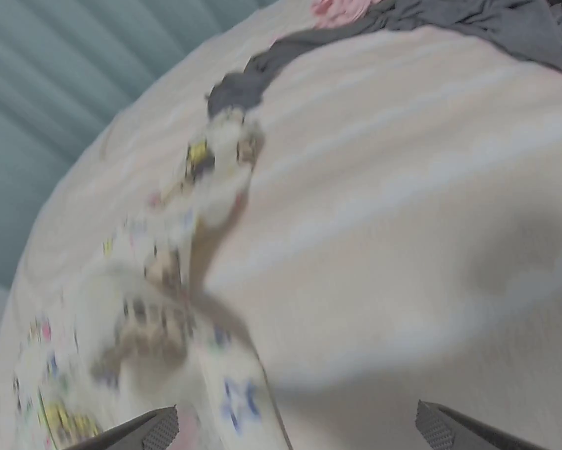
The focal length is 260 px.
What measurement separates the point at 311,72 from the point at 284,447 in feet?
1.11

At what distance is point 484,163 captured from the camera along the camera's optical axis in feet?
0.40

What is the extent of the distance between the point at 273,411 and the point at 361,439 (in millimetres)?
44

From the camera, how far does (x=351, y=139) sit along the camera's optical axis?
18.3 centimetres

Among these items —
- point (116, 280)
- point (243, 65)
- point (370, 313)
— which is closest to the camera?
point (370, 313)

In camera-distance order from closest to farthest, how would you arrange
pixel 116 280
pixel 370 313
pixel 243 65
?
pixel 370 313
pixel 116 280
pixel 243 65

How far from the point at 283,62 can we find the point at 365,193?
10.30 inches

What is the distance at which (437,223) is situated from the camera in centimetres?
11.7

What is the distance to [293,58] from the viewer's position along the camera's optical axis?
0.32 meters

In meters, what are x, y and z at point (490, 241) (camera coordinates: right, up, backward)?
(0.098, -0.003, -0.099)

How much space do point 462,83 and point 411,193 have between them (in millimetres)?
127

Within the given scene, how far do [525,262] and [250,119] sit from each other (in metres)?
0.26

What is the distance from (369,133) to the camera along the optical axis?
17.9cm

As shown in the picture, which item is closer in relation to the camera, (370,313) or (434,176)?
(370,313)

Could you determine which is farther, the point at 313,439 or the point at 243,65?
the point at 243,65

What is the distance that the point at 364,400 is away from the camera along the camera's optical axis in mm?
86

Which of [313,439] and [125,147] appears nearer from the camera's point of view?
[313,439]

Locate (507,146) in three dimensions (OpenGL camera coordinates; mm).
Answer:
(131, 53, -120)

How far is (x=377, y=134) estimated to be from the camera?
0.574 ft

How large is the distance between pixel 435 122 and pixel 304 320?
0.508ft

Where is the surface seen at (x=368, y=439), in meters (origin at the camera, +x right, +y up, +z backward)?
(0.036, -0.084, -0.076)

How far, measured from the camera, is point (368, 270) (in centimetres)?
12.0

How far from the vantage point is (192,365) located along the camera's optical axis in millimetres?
121
